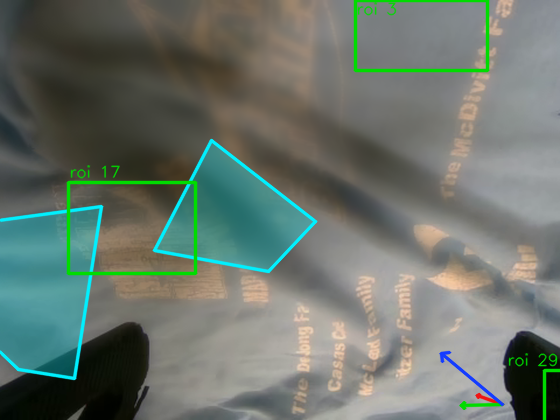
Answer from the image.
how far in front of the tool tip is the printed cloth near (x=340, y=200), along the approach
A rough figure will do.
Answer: The printed cloth near (x=340, y=200) is 3 inches ahead.
